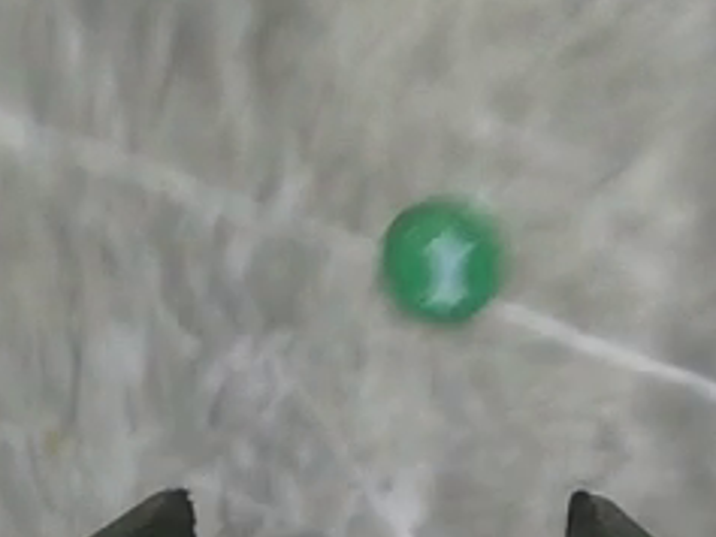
Prompt: For my lab report, what is the width of the green cap seen at [439, 245]?
A) 1.0 cm B) 1.8 cm C) 3.0 cm D) 5.1 cm
Response: C

Prompt: Find the distance between the green cap seen at [439, 245] and the camera.
A) 107.1 cm B) 44.8 cm C) 69.2 cm D) 28.9 cm
Response: D

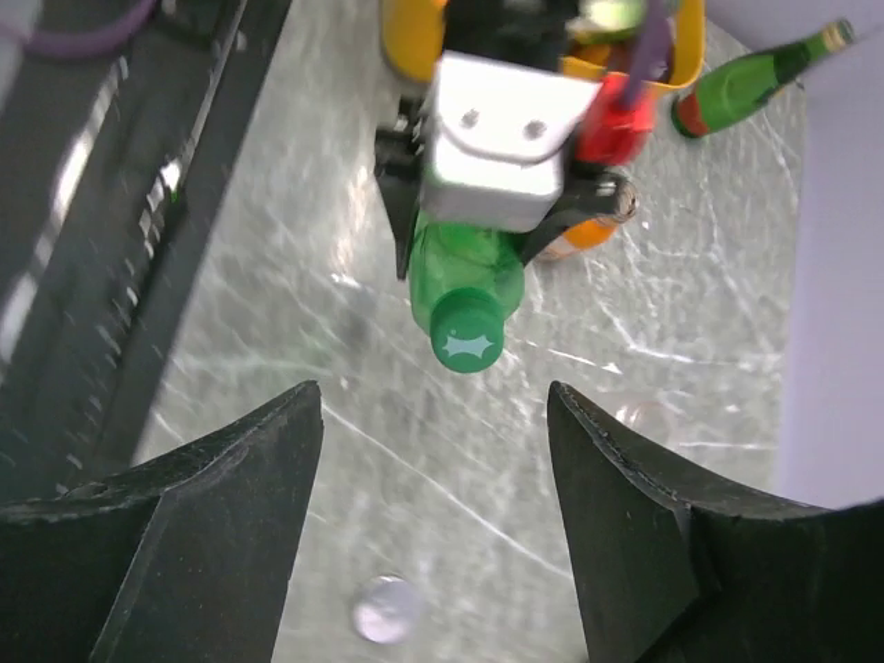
Prompt: For my lab report, what is the width of the green bottle seen at [738, 89]?
A) 5.2 cm B) 8.2 cm
Response: A

Prompt: Find the distance between the green bottle seen at [738, 89] and the camera.
A) 59.7 cm B) 36.0 cm C) 13.1 cm D) 21.7 cm
Response: A

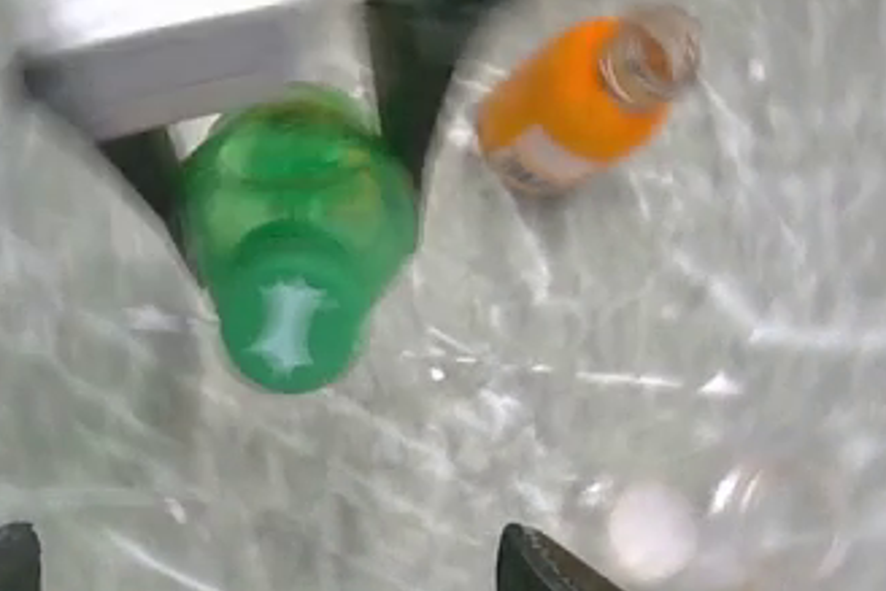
Prompt: Find the distance between the green bottle seen at [298, 225] and the camera.
A) 15.6 cm B) 31.9 cm C) 22.3 cm
Response: C

